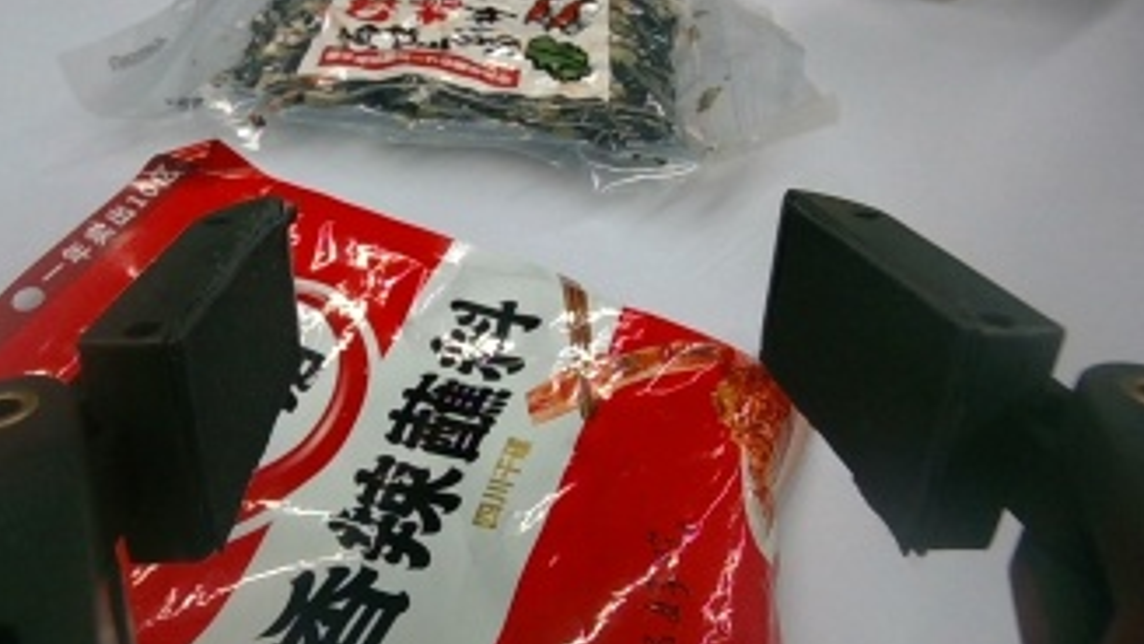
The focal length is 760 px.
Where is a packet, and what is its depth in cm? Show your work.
Position in the image: (606, 68)
Endpoints: (158, 15), (824, 106)
Size in pixels = √((824 - 158)² + (106 - 15)²) = 672 px
True size ≈ 27.3 cm
Distance = focal length × true size / size in pixels = 760 × 27.3 / 672 = 30.9 cm
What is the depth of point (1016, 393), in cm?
7.6
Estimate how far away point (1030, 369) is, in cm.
7.5
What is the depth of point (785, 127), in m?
0.259
